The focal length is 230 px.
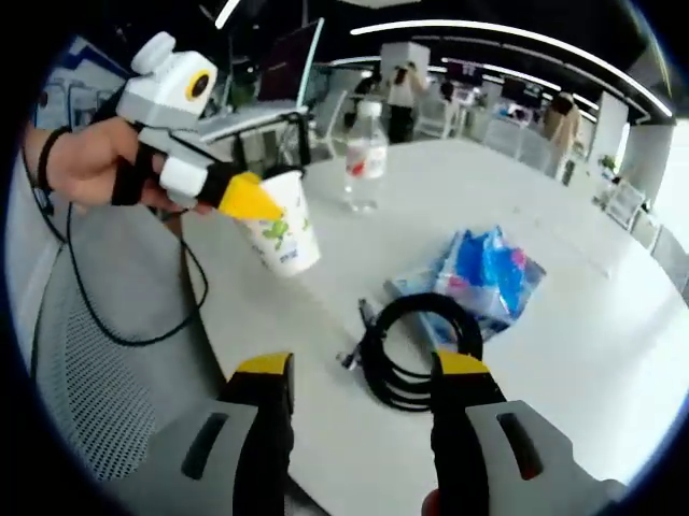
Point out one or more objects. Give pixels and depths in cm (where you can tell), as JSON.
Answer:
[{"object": "white printed cup", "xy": [289, 234], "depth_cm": 18.0}, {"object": "grey mesh chair", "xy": [96, 355]}, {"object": "cable", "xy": [416, 349]}, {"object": "laptop", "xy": [275, 82], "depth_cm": 47.4}, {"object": "packet", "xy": [483, 269], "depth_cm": 22.1}, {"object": "bottle", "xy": [366, 155], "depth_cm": 30.3}]

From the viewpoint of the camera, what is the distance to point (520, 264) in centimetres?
24.3

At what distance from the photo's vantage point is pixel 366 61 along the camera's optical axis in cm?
331.1

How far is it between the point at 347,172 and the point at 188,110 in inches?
9.99

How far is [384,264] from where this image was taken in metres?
0.28

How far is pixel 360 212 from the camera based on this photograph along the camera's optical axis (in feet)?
1.22

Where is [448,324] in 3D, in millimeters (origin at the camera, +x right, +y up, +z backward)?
(90, -70, -202)

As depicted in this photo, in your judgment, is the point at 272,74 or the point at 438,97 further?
the point at 438,97

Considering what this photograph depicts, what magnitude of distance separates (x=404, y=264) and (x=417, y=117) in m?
3.14

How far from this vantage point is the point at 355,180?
13.12 inches

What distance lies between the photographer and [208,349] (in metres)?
0.19

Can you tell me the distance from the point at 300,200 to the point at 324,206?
7.87 inches

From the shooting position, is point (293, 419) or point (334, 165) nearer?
point (293, 419)

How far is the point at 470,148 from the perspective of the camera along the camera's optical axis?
2.594 ft

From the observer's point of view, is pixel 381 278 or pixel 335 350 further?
pixel 381 278

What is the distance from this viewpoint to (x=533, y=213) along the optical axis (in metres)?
0.41

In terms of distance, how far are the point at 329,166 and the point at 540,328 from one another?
0.54 metres

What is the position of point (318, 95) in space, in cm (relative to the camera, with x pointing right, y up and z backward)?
(-79.2, 332.0, -393.7)
